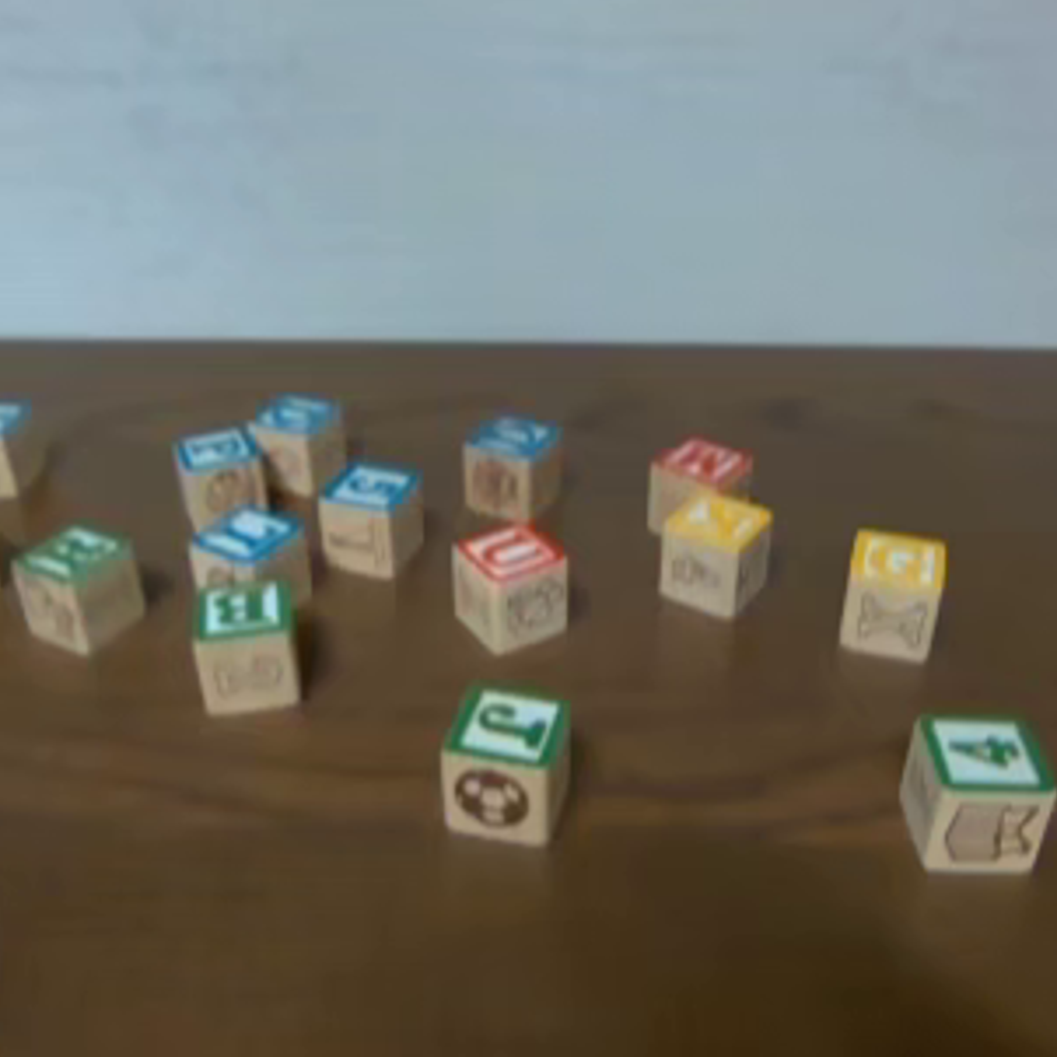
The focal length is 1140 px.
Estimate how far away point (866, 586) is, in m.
0.38
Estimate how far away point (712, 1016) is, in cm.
27.3
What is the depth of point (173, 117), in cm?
57.4
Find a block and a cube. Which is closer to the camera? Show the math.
Block: pixel (974, 778), depth ≈ 29.9 cm
Cube: pixel (82, 589), depth ≈ 38.3 cm
Compare the depths: 29.9 < 38.3
Closer: block
